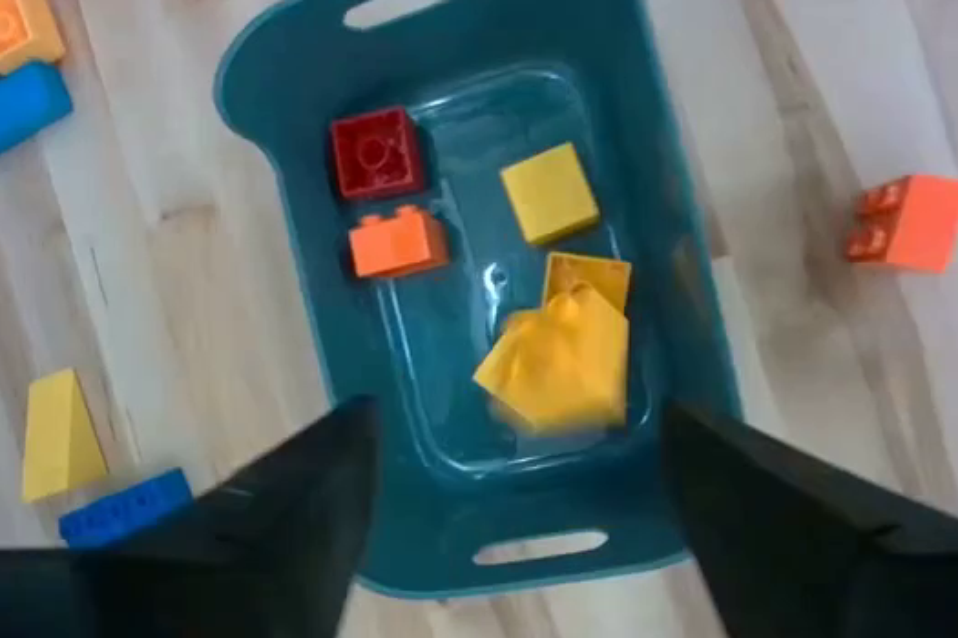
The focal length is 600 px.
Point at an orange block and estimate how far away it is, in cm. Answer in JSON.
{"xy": [907, 219], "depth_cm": 20.4}
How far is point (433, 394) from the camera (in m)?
0.272
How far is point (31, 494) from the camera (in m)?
0.296
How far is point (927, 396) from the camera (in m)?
0.235
